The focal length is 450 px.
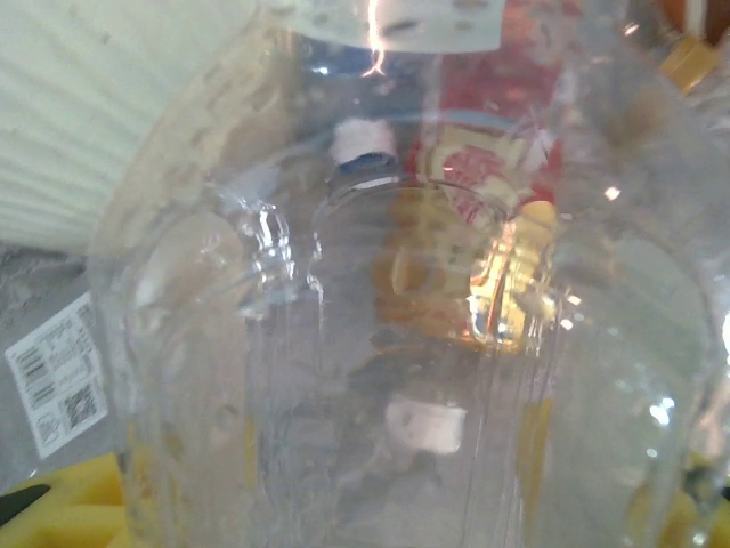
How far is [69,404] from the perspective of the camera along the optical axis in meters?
0.212

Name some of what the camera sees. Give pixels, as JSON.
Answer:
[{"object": "clear bottle", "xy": [398, 343]}]

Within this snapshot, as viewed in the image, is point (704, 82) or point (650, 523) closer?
point (650, 523)

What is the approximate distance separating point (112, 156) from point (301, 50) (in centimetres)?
8.7

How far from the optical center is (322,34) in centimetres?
14.6

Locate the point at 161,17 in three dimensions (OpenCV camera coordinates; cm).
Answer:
(-7.1, -8.8, 15.1)

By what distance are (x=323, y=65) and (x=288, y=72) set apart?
1.2 cm

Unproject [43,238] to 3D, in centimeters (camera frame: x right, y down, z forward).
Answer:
(-15.6, -1.7, 21.1)

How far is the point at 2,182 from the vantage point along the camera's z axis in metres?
0.157

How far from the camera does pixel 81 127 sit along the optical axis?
0.154 m

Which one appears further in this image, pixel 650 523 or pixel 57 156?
pixel 57 156

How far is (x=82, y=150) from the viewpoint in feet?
0.531

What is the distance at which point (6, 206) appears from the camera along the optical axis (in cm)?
17.2

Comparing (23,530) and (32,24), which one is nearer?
(23,530)

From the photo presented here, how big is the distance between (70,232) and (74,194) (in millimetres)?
40

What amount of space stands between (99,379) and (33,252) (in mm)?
145

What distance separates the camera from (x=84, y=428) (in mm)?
207

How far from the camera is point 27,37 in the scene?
0.403 ft
